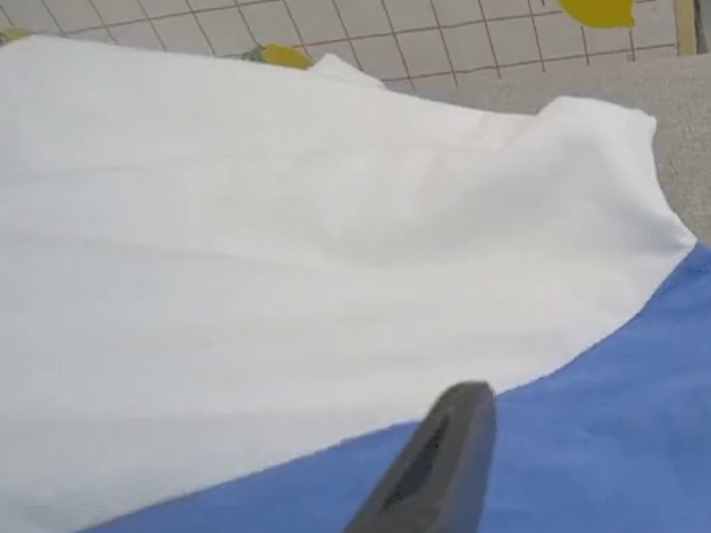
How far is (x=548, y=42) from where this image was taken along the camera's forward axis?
2.681 feet

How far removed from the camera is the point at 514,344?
0.627ft

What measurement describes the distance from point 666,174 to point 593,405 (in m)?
0.124

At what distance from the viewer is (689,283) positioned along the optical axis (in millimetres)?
190

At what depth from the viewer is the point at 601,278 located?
0.194 meters

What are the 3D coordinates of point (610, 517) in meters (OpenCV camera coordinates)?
(0.050, 0.051, 0.150)

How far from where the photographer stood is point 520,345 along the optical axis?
19.0 cm

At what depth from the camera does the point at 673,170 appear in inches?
10.30

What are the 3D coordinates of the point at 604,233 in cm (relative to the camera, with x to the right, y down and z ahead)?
(6.2, -0.9, 19.8)

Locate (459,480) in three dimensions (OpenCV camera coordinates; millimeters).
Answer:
(11, 24, 87)

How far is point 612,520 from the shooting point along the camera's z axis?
15.0 cm

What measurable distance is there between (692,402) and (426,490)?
0.322 feet

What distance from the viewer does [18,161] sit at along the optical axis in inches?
11.71

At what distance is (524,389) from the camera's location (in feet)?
0.600
